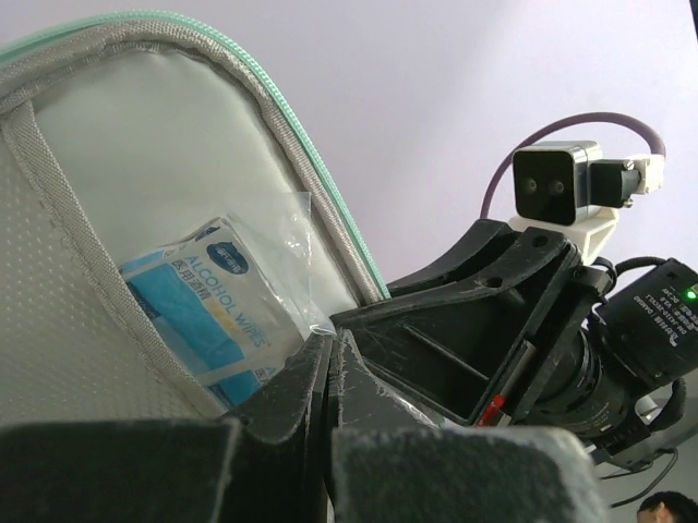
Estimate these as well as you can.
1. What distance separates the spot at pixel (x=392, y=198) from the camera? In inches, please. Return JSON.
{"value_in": 26.2}
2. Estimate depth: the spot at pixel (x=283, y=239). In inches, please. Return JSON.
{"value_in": 5.9}
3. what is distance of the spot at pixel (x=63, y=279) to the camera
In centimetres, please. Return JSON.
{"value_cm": 13.8}
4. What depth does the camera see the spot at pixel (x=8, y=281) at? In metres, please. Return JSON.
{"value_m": 0.135}
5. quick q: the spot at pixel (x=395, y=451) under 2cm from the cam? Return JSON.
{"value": false}
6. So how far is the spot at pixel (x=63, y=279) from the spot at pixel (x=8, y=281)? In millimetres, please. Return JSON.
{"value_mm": 16}
